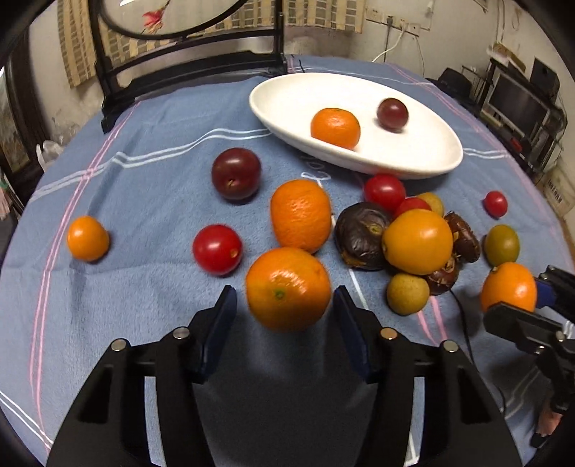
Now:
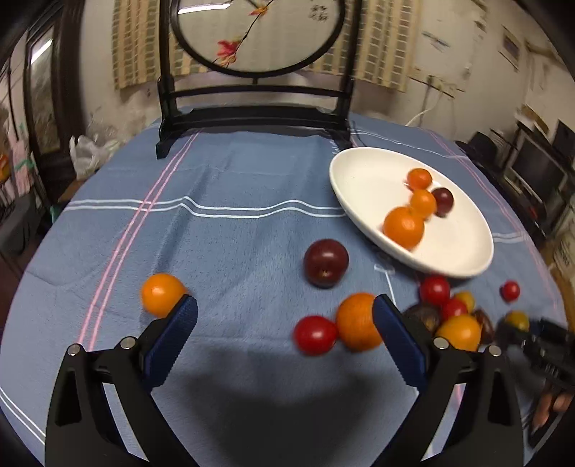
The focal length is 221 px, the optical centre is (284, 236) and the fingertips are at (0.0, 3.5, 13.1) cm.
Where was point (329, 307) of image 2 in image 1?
[243, 221]
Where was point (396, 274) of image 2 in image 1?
[333, 180]
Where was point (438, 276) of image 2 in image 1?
[386, 175]
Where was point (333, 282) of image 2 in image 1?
[246, 192]
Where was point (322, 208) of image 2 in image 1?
[248, 132]
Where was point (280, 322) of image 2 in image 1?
[186, 243]
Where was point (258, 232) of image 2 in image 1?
[178, 165]
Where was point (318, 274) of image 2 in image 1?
[225, 185]
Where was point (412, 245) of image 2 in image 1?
[346, 145]
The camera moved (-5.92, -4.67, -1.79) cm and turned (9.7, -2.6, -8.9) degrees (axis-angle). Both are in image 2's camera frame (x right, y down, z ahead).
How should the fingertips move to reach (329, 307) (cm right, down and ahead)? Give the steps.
Match in image 1: (243, 221)
Lens distortion: small
Corrected for the turn = (243, 221) rotated by (-9.7, 2.6, 8.9) degrees = (253, 253)
Shift in x = 253 - 329 = -76 px
Pixels from centre = 253 - 284 = -31 px
Depth = (focal length * move right - pixels from centre * move ahead) / shift = (221 * (-5.92) - (-31) * (-1.79)) / (-76) = (-1308.32 - 55.49) / (-76) = -1363.81 / (-76) = 17.9 cm
Right of the camera: about 3.8 cm
Down from the camera: about 6.1 cm
From the fingertips = (right, down, depth) - fingertips = (3.8, 6.1, 17.9) - (0.0, 3.5, 13.1) = (3.8, 2.6, 4.8) cm
Between the fingers? no
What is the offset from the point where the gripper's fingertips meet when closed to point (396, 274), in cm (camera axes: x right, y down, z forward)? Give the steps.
Match in image 1: (333, 180)
Lens distortion: too large to triangulate
Depth: about 19.8 cm
Right of the camera: about 11.2 cm
Down from the camera: about 3.8 cm
From the fingertips = (right, down, depth) - fingertips = (11.2, 3.8, 19.8) - (0.0, 3.5, 13.1) = (11.2, 0.3, 6.7) cm
Between the fingers? no
